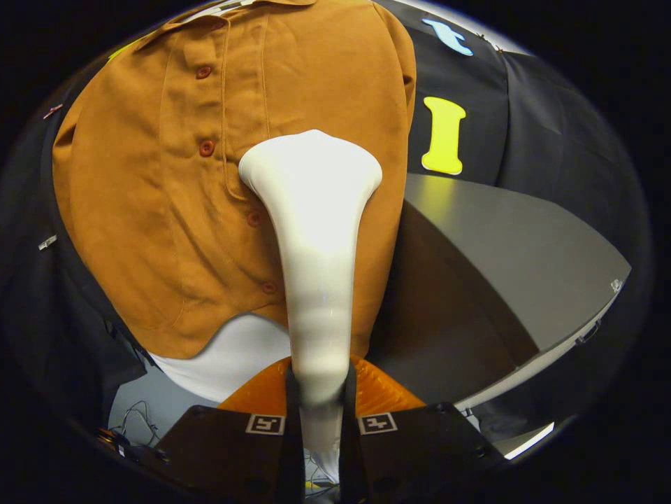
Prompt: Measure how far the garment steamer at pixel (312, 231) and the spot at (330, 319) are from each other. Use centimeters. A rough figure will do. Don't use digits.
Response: Five centimetres.

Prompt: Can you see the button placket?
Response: Yep.

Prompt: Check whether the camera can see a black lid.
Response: Nope.

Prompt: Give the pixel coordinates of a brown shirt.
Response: (149, 196)

